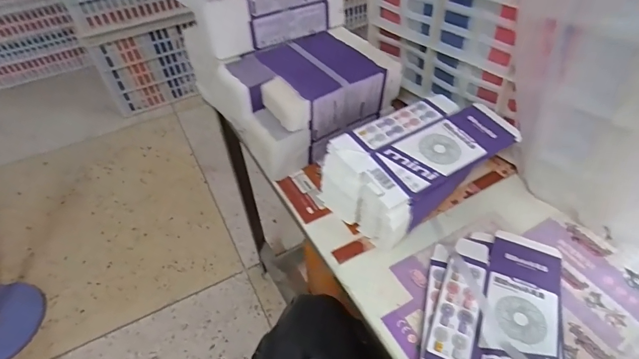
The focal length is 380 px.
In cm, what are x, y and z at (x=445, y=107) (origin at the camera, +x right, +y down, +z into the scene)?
(17.5, -10.1, 53.1)

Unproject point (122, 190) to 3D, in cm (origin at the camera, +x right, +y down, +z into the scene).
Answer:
(-77.6, 4.5, 150.1)

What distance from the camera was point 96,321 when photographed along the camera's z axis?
3.805 feet

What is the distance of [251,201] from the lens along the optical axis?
1043 mm

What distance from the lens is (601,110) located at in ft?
1.356

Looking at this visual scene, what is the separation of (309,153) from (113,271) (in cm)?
104.3

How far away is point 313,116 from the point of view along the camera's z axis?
0.510m

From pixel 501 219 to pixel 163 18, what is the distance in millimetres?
1666

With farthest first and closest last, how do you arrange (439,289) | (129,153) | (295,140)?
1. (129,153)
2. (295,140)
3. (439,289)

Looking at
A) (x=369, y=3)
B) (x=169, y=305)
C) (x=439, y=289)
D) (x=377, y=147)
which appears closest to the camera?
(x=439, y=289)

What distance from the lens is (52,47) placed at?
2.041 m

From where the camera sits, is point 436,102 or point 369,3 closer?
point 436,102

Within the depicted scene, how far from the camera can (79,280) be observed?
124.9 cm

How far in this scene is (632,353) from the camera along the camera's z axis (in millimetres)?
378

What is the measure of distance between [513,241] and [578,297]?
87mm

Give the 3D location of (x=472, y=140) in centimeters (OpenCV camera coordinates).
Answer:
(19.3, -5.0, 48.3)

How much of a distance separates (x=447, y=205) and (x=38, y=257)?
1416mm

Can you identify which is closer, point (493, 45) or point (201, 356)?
point (493, 45)

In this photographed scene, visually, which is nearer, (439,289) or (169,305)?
(439,289)

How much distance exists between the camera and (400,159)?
18.17 inches

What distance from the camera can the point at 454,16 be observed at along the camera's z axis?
512mm

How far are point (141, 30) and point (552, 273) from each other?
1747 millimetres

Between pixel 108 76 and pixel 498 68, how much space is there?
1.722m
